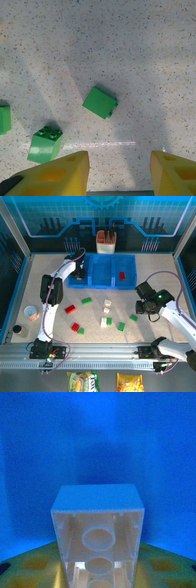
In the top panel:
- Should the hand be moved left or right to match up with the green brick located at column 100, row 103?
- left
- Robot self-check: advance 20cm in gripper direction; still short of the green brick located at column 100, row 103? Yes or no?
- no
